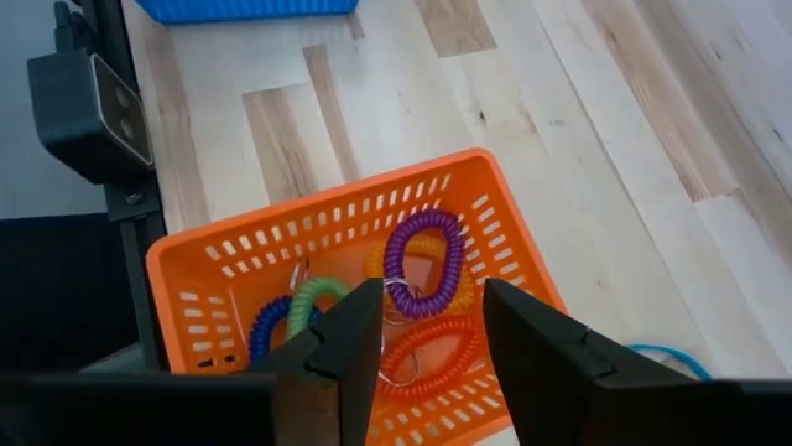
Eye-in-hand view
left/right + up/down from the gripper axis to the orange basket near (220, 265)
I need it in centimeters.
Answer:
left 9, then down 3
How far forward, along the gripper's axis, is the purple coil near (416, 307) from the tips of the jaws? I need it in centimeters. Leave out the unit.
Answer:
7
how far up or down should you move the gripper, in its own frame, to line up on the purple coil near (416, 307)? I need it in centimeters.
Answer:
down 5
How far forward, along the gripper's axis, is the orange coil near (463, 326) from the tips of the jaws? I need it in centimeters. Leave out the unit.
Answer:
8
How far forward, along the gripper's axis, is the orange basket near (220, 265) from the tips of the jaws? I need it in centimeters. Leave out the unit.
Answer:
7
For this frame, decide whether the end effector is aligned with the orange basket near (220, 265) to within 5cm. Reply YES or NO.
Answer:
NO.
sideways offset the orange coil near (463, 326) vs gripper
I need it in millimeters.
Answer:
right 24
